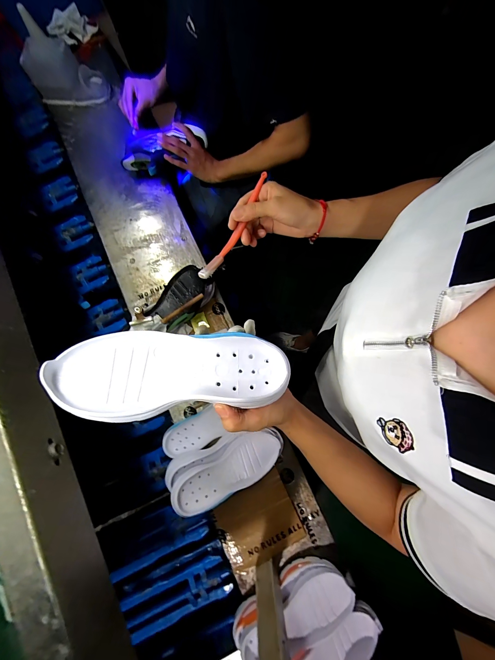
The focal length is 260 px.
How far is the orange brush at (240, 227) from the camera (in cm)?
34.1
